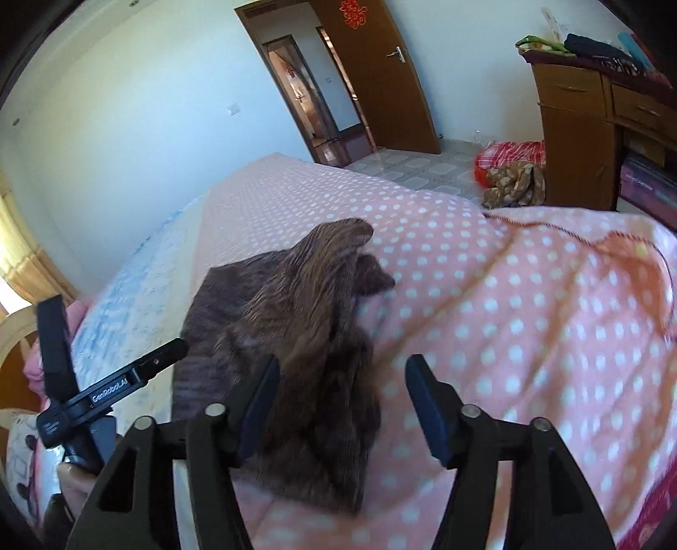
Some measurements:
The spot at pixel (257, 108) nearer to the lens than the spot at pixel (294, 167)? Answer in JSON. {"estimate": false}
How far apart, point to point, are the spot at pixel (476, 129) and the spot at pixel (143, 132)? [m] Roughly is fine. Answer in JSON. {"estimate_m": 2.63}
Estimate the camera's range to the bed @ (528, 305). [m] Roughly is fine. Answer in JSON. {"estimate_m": 0.14}
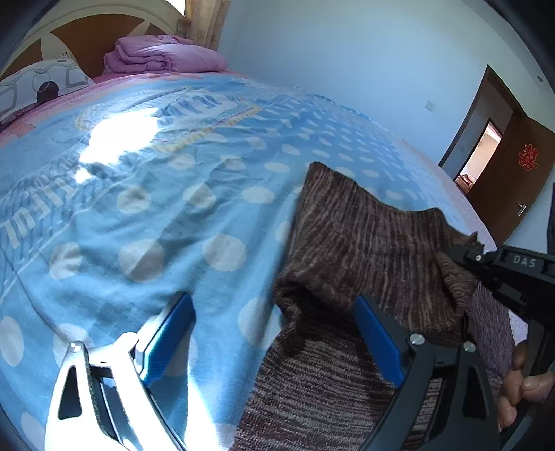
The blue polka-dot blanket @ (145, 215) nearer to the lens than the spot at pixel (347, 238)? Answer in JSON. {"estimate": true}
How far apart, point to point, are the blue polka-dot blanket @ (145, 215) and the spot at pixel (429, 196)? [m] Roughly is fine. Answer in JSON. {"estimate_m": 0.49}
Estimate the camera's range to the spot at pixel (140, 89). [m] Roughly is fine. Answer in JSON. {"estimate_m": 0.34}
